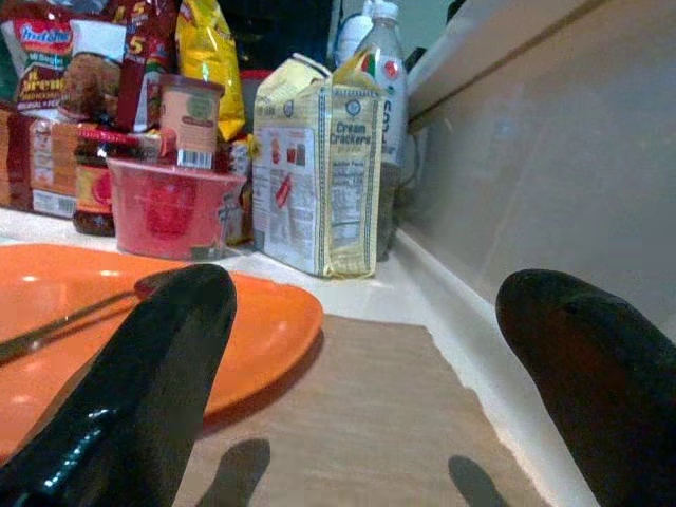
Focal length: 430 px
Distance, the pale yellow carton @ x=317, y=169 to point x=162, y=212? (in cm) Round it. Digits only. 14
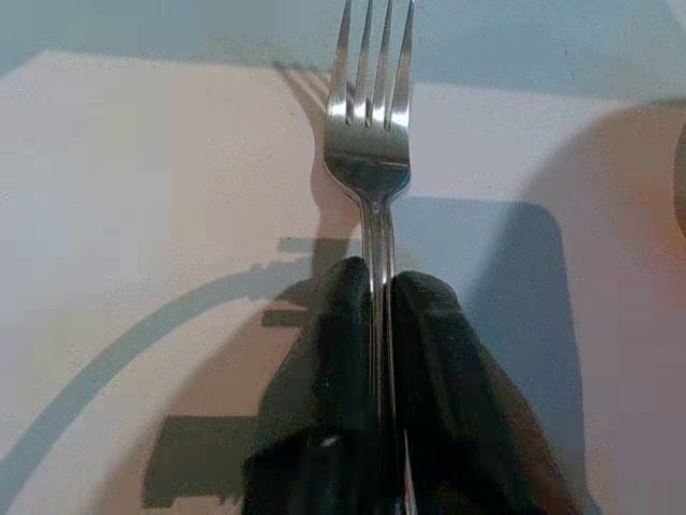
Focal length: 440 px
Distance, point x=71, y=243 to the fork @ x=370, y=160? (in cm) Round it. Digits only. 8
